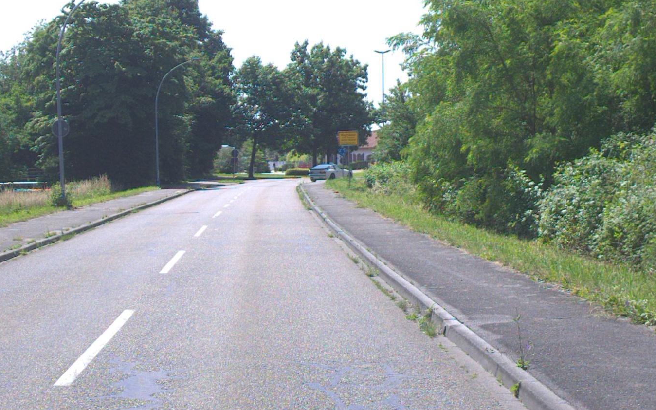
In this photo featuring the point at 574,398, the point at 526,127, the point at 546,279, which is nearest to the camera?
the point at 574,398

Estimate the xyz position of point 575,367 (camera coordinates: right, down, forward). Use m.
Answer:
(1.73, 1.12, 11.68)

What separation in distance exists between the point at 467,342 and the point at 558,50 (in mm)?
22392

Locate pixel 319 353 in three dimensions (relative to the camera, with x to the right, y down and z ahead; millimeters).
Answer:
(-66, 1182, 13355)

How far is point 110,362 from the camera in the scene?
12.7 meters

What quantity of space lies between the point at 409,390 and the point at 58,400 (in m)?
2.34

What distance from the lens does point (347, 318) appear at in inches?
652

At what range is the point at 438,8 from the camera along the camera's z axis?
119 feet

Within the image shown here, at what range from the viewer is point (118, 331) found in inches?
591

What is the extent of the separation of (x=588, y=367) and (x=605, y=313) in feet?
11.9

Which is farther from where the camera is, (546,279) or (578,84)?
(578,84)

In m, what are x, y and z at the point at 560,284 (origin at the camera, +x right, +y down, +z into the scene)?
(2.61, 0.89, 18.83)

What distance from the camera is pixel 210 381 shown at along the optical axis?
11.7m

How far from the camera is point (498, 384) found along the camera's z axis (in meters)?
11.6

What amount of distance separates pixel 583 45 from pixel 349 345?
21.4 metres

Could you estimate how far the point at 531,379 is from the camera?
11.1 m

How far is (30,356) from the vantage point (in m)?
13.3

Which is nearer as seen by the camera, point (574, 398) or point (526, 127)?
point (574, 398)

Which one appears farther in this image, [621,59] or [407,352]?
[621,59]

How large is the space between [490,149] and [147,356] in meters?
24.8

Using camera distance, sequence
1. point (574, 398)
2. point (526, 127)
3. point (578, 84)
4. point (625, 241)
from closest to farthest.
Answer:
point (574, 398) < point (625, 241) < point (526, 127) < point (578, 84)

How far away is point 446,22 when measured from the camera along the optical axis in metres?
44.2

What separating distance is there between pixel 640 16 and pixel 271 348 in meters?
20.8
